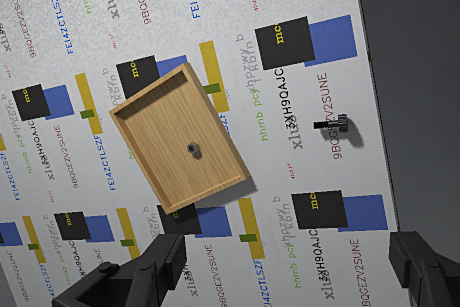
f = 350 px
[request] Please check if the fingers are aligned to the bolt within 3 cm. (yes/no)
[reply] no
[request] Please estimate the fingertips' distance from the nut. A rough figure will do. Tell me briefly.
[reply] About 30 cm.
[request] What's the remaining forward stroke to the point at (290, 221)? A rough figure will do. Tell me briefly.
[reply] Close to 24 cm.
